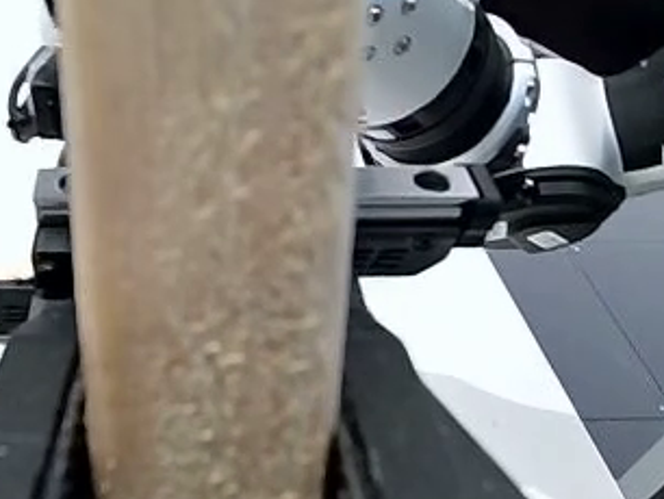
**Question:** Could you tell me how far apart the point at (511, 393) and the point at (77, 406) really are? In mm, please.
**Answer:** 432 mm

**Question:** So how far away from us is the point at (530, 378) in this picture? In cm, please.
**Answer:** 47.4 cm

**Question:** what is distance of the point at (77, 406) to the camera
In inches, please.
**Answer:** 2.4 in

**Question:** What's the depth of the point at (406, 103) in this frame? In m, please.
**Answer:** 0.260 m

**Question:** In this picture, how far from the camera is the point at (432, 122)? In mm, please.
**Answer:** 270 mm

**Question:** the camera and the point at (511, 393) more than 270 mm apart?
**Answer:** yep

